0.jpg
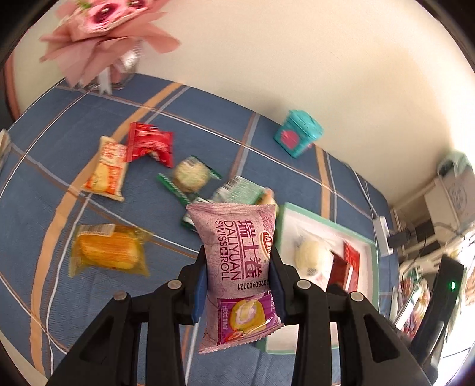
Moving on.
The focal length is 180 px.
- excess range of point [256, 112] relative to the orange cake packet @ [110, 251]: 0.289 metres
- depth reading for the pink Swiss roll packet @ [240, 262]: 0.097 metres
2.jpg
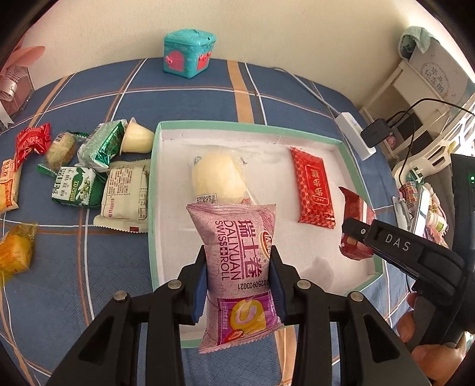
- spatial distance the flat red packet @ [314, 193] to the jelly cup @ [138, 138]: 0.226 metres
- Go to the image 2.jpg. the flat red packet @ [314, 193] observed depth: 0.222 metres
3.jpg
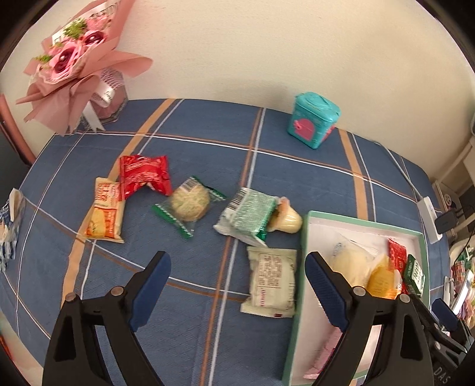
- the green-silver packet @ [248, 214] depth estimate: 0.213 metres
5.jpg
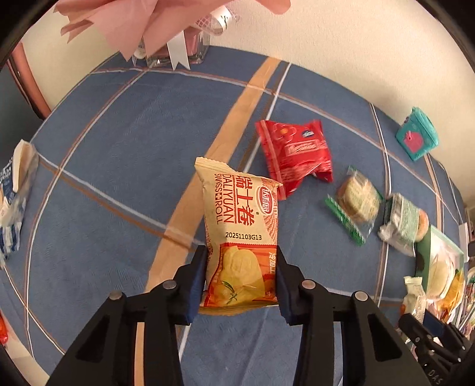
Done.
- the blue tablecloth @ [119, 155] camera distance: 0.169 metres
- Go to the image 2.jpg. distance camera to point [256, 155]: 0.235 metres
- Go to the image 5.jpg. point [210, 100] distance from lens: 0.204 metres
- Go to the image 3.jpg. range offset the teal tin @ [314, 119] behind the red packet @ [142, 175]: 0.052 metres
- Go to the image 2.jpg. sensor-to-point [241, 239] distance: 0.101 metres
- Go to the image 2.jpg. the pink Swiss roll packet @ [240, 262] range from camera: 0.097 metres
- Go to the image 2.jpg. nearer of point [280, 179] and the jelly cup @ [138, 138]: The jelly cup @ [138, 138]
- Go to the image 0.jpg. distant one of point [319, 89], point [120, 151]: Point [319, 89]
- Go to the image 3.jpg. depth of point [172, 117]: 0.341 metres
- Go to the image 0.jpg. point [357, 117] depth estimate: 0.374 metres
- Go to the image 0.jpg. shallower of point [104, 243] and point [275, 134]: Point [104, 243]
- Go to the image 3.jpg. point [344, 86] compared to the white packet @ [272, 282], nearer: The white packet @ [272, 282]
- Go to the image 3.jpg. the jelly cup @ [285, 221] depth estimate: 0.217 metres
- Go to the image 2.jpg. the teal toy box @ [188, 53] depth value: 0.222 metres
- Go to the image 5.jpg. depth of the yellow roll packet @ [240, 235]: 0.093 metres
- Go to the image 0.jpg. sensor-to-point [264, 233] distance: 0.110 metres
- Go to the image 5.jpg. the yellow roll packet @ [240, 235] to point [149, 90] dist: 0.245 metres
